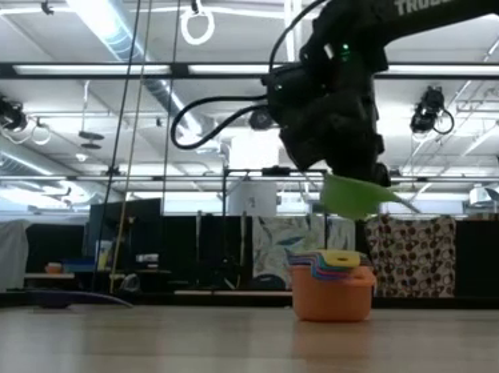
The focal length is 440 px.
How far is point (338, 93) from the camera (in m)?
0.421
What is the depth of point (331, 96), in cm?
42.3
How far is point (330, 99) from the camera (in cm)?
42.2
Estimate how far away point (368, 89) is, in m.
0.495
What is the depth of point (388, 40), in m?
0.543
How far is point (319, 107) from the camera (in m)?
0.423
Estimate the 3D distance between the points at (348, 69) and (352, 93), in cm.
11.1
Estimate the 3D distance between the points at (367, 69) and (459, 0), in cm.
12.2
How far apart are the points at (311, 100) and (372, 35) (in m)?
0.164
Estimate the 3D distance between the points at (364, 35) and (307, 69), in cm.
7.9
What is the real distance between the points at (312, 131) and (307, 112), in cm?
2.5
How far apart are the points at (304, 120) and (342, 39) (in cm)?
15.9
